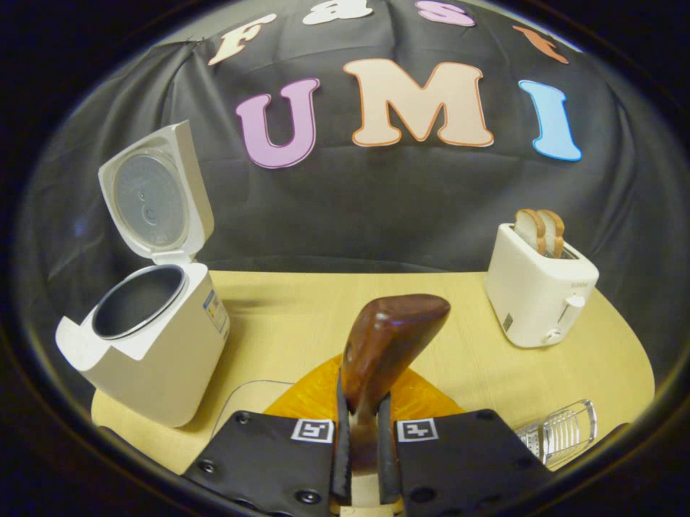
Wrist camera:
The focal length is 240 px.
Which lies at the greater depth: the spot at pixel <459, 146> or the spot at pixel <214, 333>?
The spot at pixel <459, 146>, it's more distant.
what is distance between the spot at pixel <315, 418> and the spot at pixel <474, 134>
About 65.8 cm apart.
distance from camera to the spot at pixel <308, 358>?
Somewhere near 33.2 cm.
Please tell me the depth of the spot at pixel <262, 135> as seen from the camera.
I'd say 54.8 cm.
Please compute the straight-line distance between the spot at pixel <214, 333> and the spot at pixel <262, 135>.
Roughly 58.9 cm in a straight line.
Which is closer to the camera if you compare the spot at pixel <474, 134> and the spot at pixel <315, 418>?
The closer one is the spot at pixel <315, 418>.
